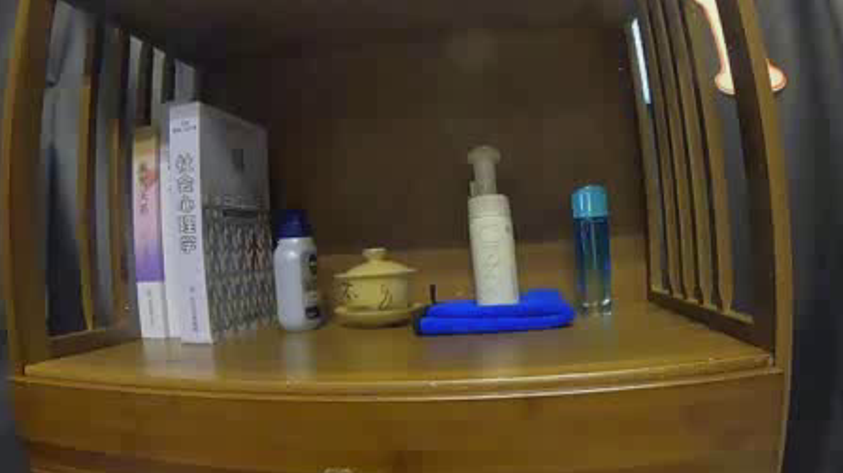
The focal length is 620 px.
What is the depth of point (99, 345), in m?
0.504
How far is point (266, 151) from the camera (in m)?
0.688
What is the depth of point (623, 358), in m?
0.376
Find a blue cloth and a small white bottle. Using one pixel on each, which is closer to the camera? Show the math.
Blue cloth: pixel (536, 311), depth: about 52.9 cm
Small white bottle: pixel (487, 208), depth: about 61.7 cm
Depths: 52.9 < 61.7
Closer: blue cloth
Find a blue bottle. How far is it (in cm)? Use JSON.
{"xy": [587, 193], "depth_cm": 58.8}
